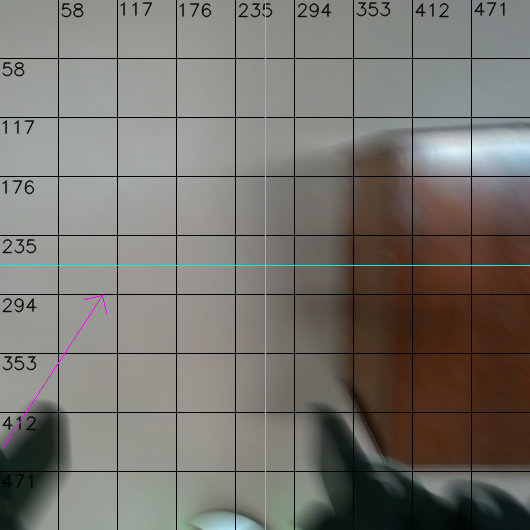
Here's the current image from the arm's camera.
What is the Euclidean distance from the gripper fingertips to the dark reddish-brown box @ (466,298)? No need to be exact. 35 cm
